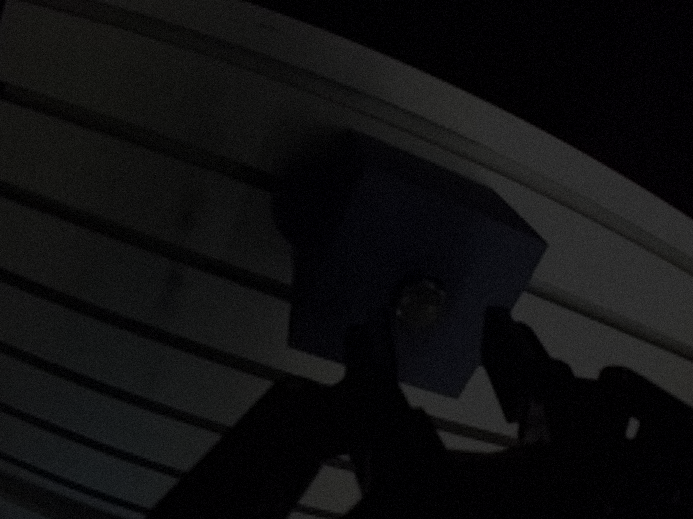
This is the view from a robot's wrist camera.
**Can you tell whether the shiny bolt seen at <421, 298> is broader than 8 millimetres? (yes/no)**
yes

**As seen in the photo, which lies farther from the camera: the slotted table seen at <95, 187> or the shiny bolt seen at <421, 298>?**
the slotted table

